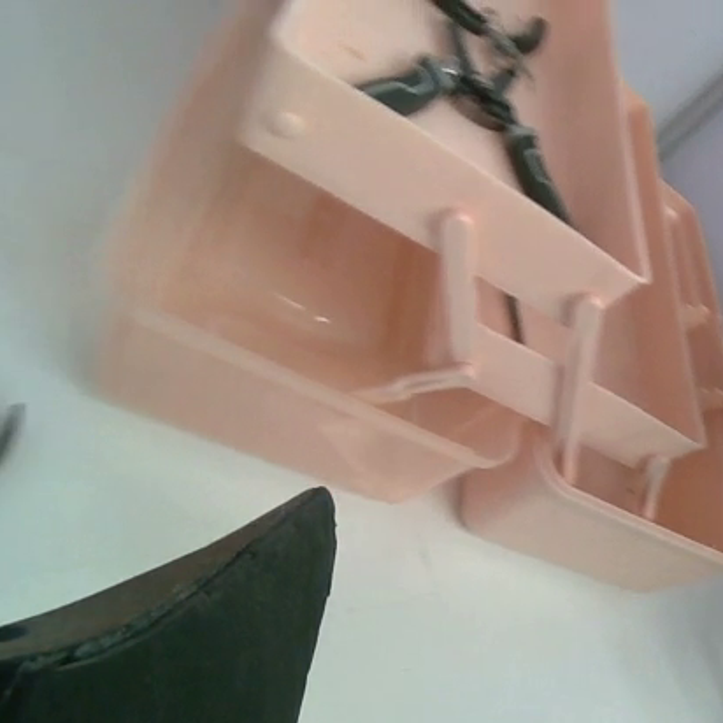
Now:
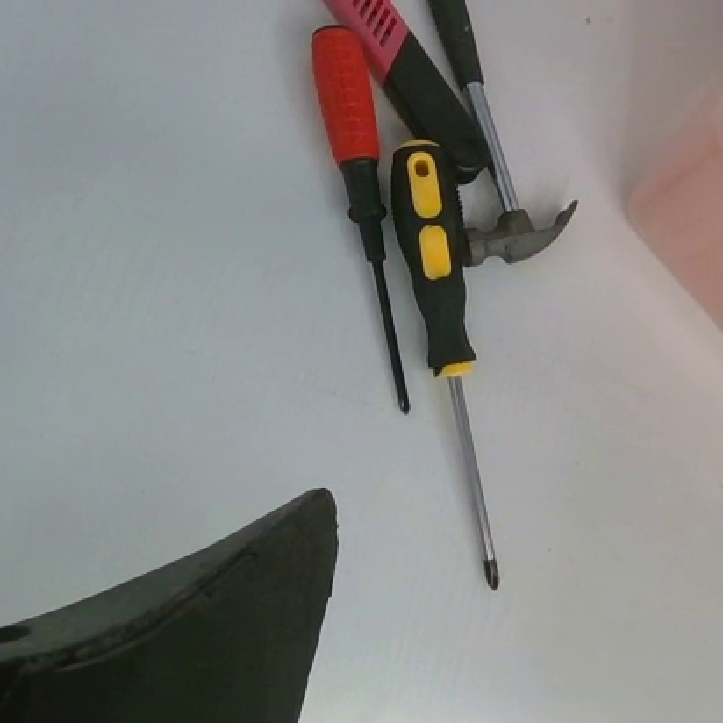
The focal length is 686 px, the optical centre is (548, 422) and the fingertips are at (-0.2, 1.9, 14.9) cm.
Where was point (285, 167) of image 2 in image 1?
out of view
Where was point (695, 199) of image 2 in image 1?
[140, 358]
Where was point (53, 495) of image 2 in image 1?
out of view
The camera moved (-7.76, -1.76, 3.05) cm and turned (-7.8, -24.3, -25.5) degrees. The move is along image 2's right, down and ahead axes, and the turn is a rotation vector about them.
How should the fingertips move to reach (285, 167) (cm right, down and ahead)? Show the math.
In image 1: out of view, so can't triangulate
Depth ≈ 29.1 cm
Right of the camera ≈ -11.3 cm
Down from the camera ≈ -10.9 cm
Offset = (right, down, depth) − fingertips = (-11.3, -10.9, 29.1) − (-0.2, 1.9, 14.9) = (-11.1, -12.8, 14.2) cm
Between the fingers? no
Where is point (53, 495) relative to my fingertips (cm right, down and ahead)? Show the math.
In image 1: out of view, so can't triangulate
Depth ≈ 24.6 cm
Right of the camera ≈ -18.0 cm
Down from the camera ≈ 2.7 cm
Offset = (right, down, depth) − fingertips = (-18.0, 2.7, 24.6) − (-0.2, 1.9, 14.9) = (-17.8, 0.8, 9.7) cm
Between the fingers? no
